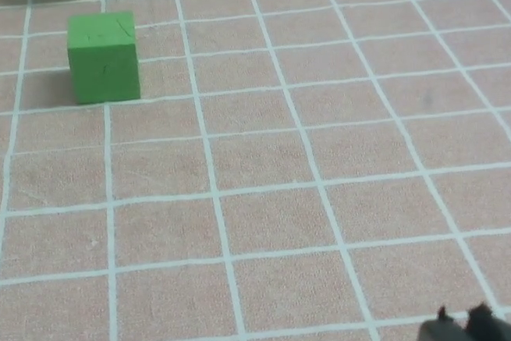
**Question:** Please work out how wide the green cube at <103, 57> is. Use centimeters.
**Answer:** 3.6

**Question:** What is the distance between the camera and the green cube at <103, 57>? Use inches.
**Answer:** 14.2

